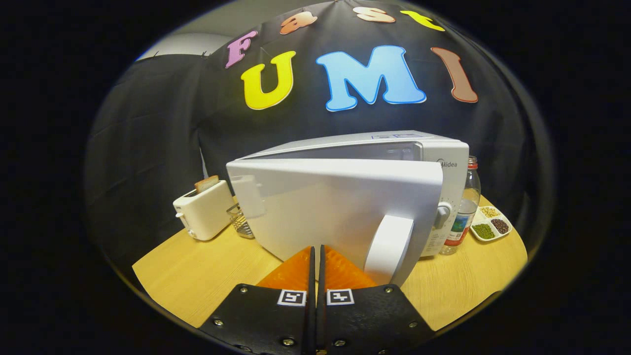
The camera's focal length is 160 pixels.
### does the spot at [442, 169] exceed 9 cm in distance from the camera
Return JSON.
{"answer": true}

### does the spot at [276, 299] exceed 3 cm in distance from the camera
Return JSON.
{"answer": true}

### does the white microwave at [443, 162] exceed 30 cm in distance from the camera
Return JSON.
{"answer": false}

